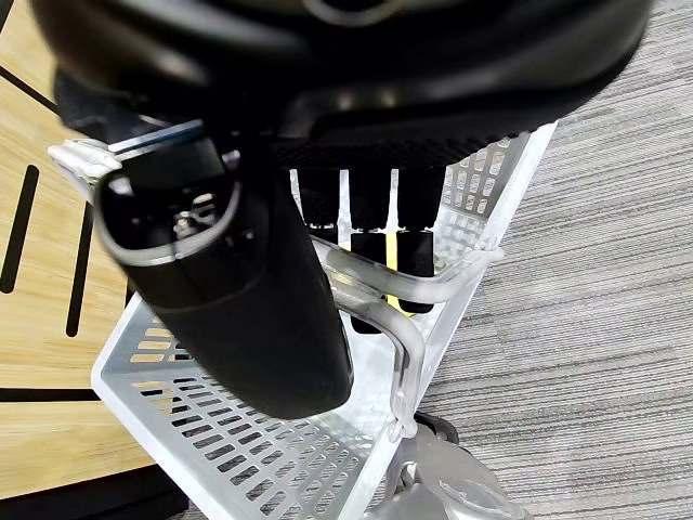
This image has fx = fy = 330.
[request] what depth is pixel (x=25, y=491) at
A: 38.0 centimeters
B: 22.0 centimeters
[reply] A
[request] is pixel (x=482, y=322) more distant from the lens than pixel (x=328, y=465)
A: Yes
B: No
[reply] A
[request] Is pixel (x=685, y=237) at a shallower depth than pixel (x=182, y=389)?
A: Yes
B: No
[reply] B
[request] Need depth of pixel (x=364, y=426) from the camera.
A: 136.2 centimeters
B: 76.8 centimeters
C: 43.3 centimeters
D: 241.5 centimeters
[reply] C
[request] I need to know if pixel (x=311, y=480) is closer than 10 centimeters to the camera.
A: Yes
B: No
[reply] B
